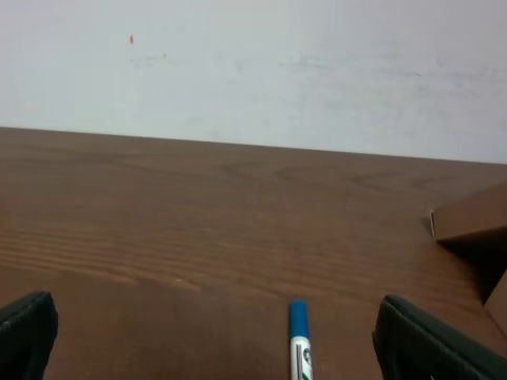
Q1. need to line up on the blue marker, how much each way
Round it.
A1. 7cm right, 15cm down

Q2. With 5cm more along my pointing direction, would I still be short of the blue marker? True or false?
A2. true

